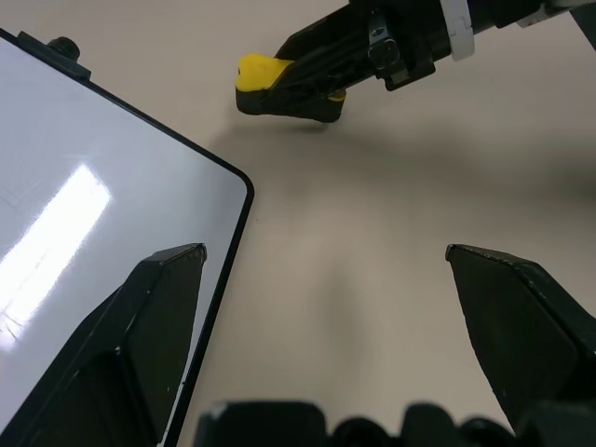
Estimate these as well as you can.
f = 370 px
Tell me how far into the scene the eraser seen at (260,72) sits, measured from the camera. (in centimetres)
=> The range from the camera to the eraser seen at (260,72) is 21.1 centimetres.
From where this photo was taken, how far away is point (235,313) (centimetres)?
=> Along the camera's viewing axis, point (235,313) is 17.2 centimetres out.
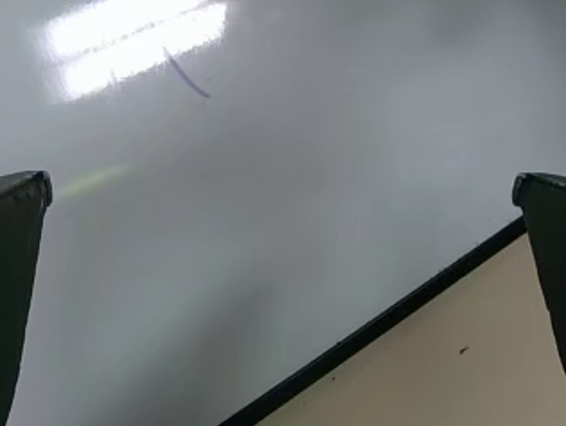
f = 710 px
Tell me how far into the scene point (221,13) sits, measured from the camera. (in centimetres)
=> The range from the camera to point (221,13) is 16.5 centimetres.
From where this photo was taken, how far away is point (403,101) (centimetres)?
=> Along the camera's viewing axis, point (403,101) is 18.6 centimetres out.
